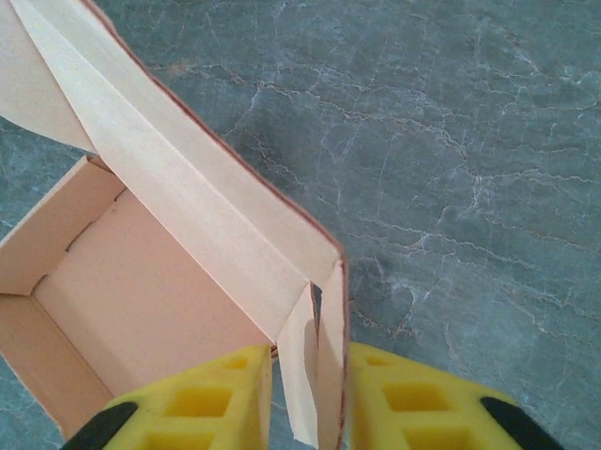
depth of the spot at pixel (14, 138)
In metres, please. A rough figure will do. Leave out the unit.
0.26

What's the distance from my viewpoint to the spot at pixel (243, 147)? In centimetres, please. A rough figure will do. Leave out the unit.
23

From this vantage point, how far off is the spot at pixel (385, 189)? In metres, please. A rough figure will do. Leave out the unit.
0.22

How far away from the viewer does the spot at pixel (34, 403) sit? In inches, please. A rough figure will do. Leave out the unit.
9

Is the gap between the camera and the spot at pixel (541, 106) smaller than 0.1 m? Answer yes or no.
no

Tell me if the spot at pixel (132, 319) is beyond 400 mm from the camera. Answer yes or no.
no

